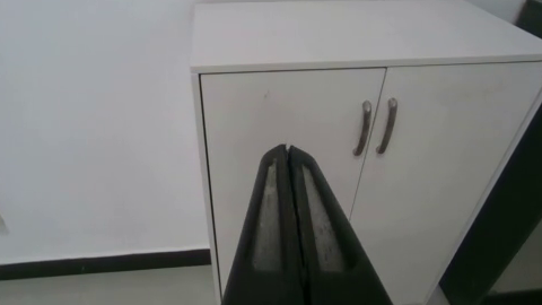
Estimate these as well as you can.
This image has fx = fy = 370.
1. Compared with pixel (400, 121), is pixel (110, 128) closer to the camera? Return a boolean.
false
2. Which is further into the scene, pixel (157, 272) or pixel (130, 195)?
pixel (157, 272)
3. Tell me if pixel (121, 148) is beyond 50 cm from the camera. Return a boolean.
true
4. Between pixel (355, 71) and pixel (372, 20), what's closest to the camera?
pixel (355, 71)
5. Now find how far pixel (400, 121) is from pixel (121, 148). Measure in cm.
59.7 cm
